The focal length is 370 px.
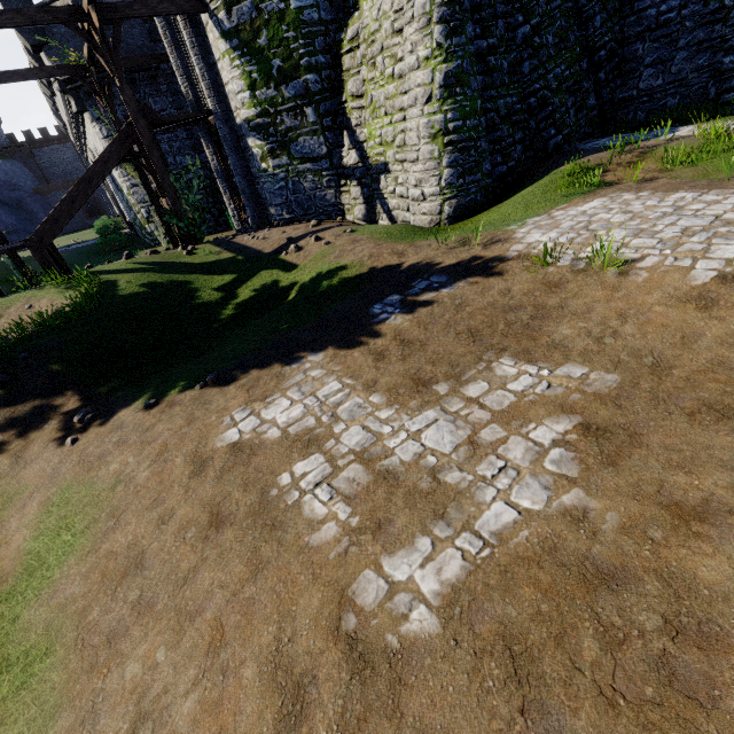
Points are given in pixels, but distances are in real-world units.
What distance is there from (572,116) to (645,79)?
2861 millimetres

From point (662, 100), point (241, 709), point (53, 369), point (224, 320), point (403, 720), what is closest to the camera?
point (403, 720)

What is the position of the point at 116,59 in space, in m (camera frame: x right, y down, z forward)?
(-7.68, -9.44, 11.25)

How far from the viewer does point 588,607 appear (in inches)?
89.2

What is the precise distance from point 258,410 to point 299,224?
10270mm

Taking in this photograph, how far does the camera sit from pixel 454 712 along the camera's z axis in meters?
2.04

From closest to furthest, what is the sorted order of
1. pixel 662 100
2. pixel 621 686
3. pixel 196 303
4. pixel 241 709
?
pixel 621 686 → pixel 241 709 → pixel 196 303 → pixel 662 100

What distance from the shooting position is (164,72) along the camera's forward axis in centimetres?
1936

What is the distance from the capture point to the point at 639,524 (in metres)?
2.60

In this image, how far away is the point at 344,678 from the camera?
2.31m

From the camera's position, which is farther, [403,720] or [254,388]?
[254,388]

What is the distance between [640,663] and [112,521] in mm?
4816

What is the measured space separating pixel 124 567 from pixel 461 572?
322 cm

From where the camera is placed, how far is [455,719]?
2.02 meters

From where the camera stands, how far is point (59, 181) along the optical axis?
53.2 m

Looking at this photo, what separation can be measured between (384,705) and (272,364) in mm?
4705

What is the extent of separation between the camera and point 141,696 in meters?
2.60

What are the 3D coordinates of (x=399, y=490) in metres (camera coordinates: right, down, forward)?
(0.30, 1.15, 3.42)

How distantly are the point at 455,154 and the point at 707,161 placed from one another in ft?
17.9

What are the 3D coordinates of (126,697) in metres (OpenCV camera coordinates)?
(-1.72, 2.37, 2.62)

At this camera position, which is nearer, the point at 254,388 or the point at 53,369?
the point at 254,388

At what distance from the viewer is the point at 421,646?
2.34 metres

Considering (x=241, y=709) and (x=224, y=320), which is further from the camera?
(x=224, y=320)
